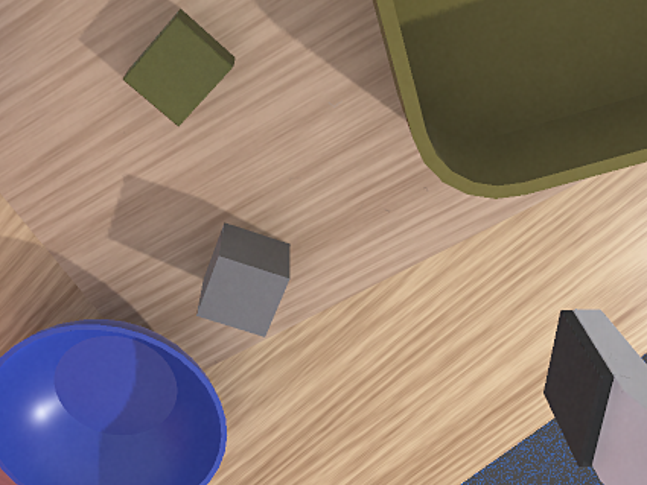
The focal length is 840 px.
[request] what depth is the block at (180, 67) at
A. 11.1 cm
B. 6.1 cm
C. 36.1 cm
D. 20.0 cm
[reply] C
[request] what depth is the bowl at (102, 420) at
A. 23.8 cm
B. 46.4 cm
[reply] B
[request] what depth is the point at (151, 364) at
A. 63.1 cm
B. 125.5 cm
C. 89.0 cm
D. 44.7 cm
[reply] D
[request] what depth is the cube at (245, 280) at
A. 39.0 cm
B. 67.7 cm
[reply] A
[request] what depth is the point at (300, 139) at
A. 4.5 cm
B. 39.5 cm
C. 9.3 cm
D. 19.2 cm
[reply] B
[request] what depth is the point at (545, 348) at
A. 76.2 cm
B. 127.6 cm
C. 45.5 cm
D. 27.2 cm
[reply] C
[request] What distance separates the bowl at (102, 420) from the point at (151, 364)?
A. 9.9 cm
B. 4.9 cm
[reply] B
